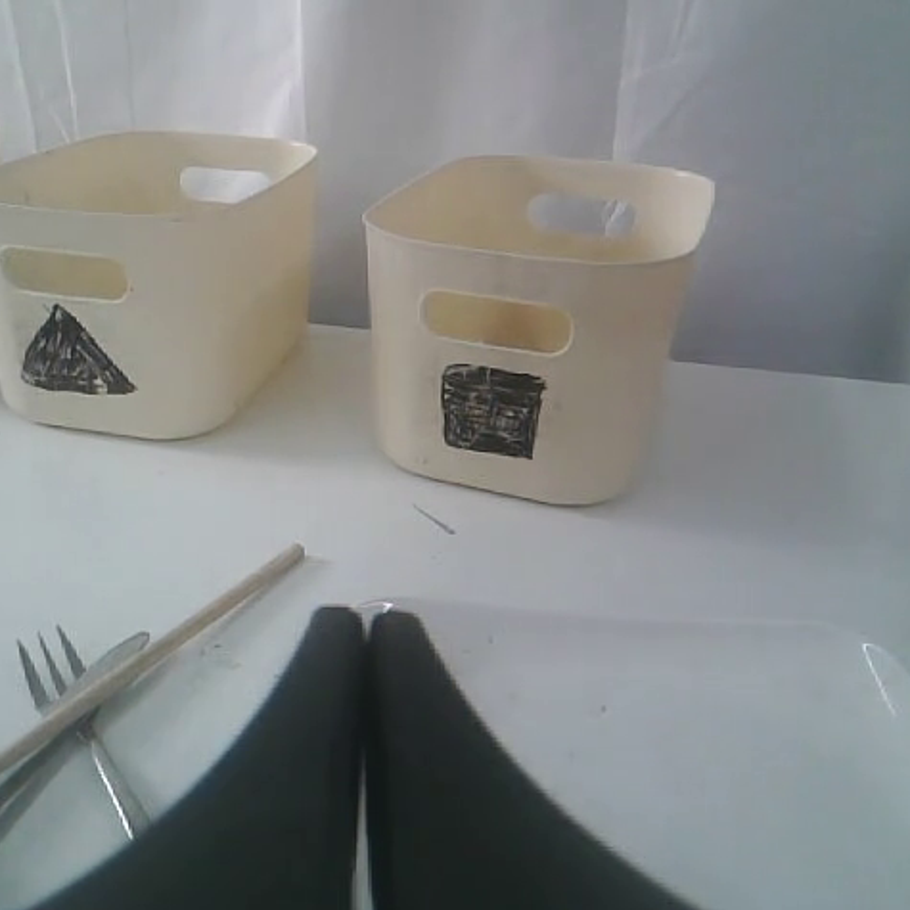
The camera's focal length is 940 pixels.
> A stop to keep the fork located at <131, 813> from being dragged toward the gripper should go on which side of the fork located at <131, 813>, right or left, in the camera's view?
right
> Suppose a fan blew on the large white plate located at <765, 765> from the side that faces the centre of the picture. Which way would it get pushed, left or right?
right
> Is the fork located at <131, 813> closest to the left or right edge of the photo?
left
